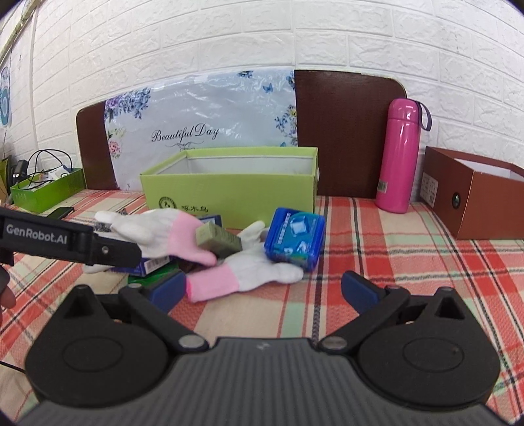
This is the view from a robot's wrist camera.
Input: Is the claim 'the pink bottle at 404,113 is not on the left side of the photo' correct?
Output: Yes.
Input: To keep a napkin apart from the pink bottle at 404,113, which side of the photo, right or left, should it be placed on?
Output: Left.
